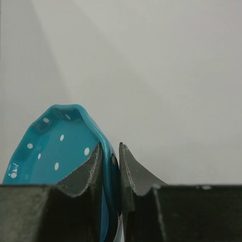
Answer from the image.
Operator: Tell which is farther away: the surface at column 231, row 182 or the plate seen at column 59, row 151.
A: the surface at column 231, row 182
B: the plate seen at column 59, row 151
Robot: A: the surface at column 231, row 182
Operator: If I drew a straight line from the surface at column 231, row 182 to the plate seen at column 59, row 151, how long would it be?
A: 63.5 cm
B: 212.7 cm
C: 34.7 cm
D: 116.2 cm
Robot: C: 34.7 cm
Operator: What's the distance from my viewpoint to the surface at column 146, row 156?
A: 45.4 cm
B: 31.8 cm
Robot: A: 45.4 cm
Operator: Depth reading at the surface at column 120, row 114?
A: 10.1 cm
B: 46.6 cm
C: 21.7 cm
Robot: B: 46.6 cm
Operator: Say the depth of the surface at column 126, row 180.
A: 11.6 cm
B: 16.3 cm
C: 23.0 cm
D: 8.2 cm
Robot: D: 8.2 cm
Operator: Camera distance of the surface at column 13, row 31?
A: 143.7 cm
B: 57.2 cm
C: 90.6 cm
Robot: B: 57.2 cm
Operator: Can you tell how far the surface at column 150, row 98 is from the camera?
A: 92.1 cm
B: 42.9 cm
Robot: B: 42.9 cm
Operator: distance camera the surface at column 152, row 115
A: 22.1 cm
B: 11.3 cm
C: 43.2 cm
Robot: C: 43.2 cm
